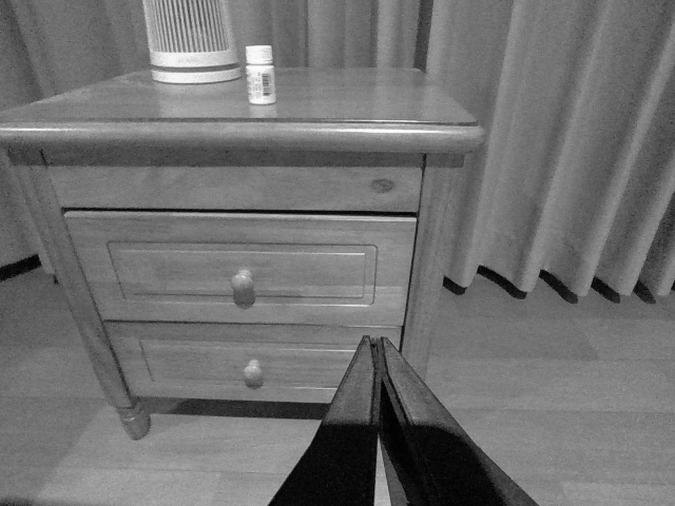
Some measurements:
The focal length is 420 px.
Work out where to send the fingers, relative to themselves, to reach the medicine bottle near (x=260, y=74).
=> left 9.1 centimeters, up 1.7 centimeters and forward 40.1 centimeters
